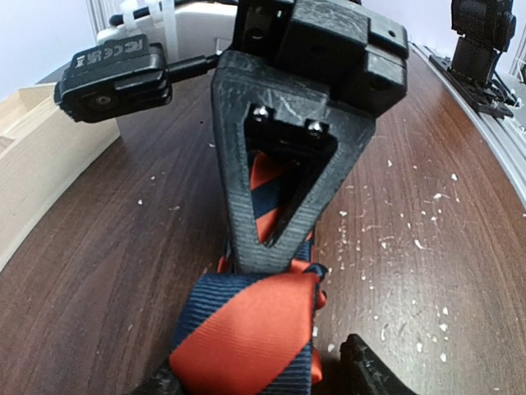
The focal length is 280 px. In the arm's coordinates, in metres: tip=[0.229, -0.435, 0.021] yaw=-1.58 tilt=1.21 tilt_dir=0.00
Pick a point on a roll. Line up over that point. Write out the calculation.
Roll: pixel (246, 337)
Spot straight below the gripper: (273, 349)
Error right in the image ≈ -0.006 m
Error up in the image ≈ -0.006 m (as if seen from straight overhead; perspective puts the point's pixel above the landing spot)
Image right, in the arm's axes = (cos(yaw), sin(yaw)) = (cos(-1.58), sin(-1.58)) = (-0.009, -1.000)
Image up, in the arm's axes = (-sin(yaw), cos(yaw)) = (1.000, -0.009)
Move = error right × image right + error up × image up = -0.006 × (-0.009, -1.000) + (-0.006) × (1.000, -0.009) = (-0.006, 0.006) m
New position = tip + move = (0.229, -0.435) + (-0.006, 0.006) = (0.223, -0.429) m
Length of the move = √((-0.006)² + 0.006²) = 0.008 m
Already lined up (within 0.02 m)? 0.008 < 0.02, so yes
